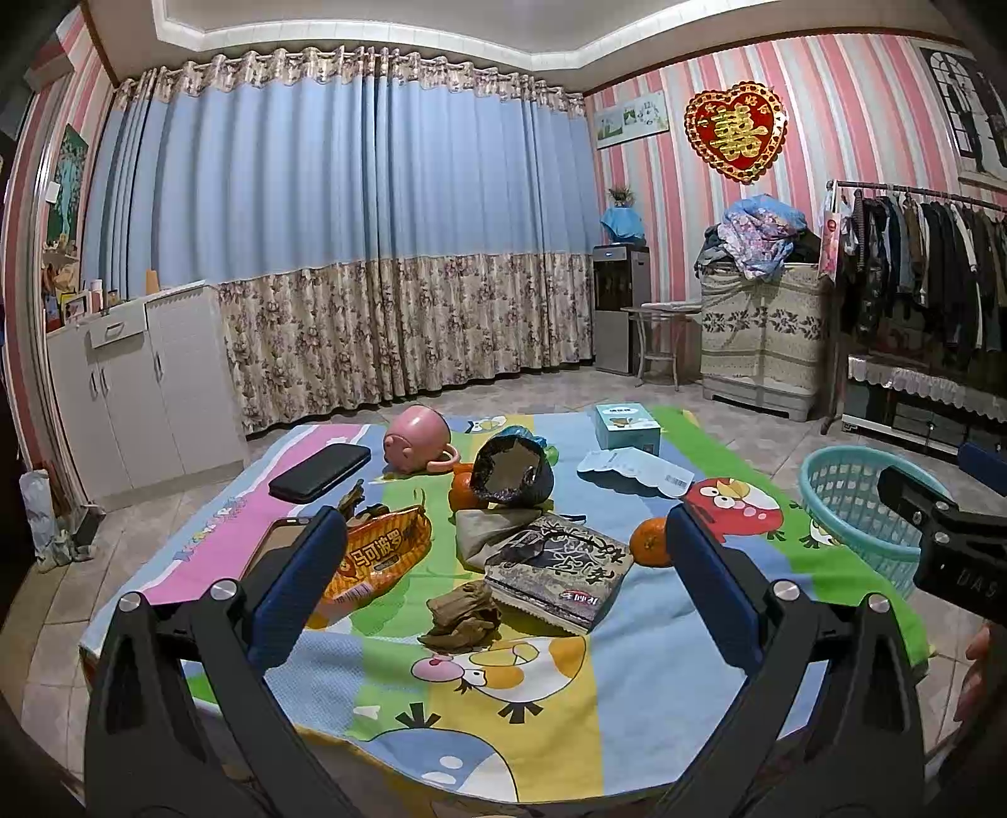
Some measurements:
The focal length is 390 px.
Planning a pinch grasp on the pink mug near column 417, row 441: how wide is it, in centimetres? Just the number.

8.9

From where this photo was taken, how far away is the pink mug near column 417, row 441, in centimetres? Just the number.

48.4

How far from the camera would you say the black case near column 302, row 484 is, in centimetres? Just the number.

43.8

